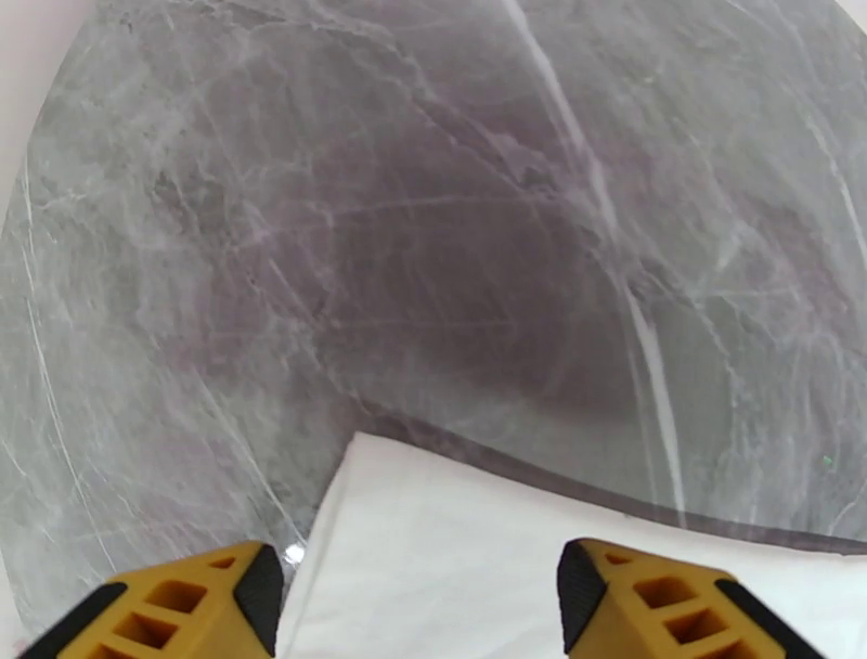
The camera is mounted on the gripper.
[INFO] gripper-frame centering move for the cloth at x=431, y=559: right by 0.1cm and down by 3.3cm
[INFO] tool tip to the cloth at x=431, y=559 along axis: 2.4cm
